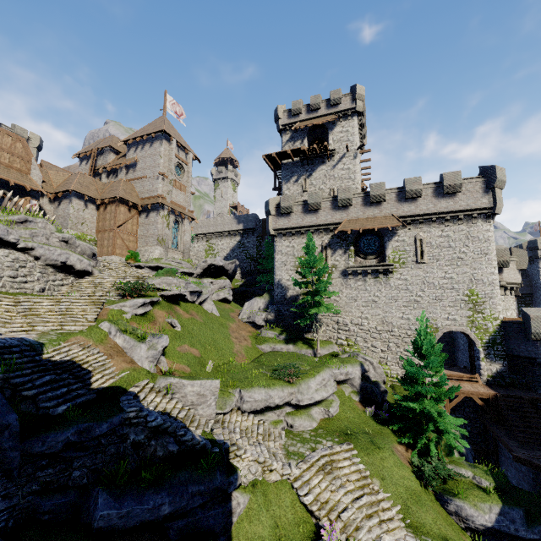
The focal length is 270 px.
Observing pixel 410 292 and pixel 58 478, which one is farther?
pixel 410 292

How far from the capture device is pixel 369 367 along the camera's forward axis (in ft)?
67.8

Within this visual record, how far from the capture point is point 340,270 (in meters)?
26.7

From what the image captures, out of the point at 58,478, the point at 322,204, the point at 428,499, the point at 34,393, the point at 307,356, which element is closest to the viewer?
the point at 58,478

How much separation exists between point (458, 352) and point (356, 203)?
18.5 m

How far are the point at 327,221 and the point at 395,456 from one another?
65.0 ft

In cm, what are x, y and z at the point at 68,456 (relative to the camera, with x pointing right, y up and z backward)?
(-619, -567, -827)

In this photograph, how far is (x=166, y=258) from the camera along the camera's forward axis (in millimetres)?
30562

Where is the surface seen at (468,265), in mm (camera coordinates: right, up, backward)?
(16809, 466, -22938)

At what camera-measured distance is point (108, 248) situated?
29453mm

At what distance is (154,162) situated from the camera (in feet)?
108

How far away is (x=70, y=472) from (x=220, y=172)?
76282mm

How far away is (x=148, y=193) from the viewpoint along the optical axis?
32.6m

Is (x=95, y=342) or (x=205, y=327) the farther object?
(x=205, y=327)

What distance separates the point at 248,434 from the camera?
1365 centimetres

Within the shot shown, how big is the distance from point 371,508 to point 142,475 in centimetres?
971

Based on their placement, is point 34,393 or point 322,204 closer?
point 34,393

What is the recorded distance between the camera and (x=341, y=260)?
87.8 feet

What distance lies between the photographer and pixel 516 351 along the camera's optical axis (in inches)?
822

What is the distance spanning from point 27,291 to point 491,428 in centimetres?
3165

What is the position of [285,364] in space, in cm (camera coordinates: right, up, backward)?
(108, -688, -1973)

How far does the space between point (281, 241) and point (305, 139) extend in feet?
51.2

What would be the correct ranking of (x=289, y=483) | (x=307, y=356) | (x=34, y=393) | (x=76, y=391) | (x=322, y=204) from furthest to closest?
(x=322, y=204) → (x=307, y=356) → (x=289, y=483) → (x=76, y=391) → (x=34, y=393)
